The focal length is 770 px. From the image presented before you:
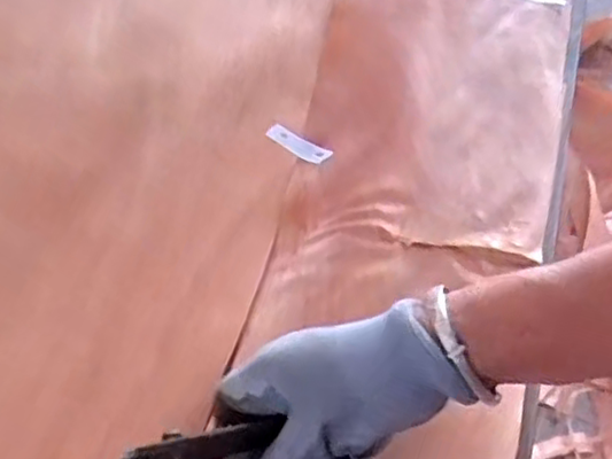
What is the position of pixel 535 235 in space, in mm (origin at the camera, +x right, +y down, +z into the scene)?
(146, 4, 487)

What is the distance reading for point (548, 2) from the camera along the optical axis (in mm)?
624

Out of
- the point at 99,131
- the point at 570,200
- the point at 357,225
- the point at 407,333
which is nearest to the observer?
the point at 407,333

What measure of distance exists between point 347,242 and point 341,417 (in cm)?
15.1

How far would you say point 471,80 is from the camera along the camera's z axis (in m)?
0.559

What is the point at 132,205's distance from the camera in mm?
480

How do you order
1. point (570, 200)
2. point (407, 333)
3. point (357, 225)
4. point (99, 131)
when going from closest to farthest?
point (407, 333)
point (357, 225)
point (99, 131)
point (570, 200)

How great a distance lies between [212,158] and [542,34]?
0.289 meters

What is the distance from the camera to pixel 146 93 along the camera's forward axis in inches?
21.40

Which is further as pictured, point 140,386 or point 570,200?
point 570,200

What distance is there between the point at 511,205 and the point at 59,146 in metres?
0.298

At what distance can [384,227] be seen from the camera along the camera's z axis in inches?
18.54

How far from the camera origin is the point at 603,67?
1786mm

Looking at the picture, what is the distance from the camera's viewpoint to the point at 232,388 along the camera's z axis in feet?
1.233

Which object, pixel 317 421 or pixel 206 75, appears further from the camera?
pixel 206 75

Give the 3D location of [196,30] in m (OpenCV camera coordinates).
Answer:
(-0.083, -0.151, 0.584)

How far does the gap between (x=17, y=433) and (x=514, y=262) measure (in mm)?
303

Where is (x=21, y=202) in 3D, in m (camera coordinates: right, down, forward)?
(-0.175, -0.017, 0.472)

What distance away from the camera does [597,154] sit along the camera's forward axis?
1531 millimetres

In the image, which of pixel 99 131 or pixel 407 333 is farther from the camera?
pixel 99 131

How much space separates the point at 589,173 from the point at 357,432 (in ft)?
4.292

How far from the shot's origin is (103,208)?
476mm

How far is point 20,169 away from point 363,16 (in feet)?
0.893
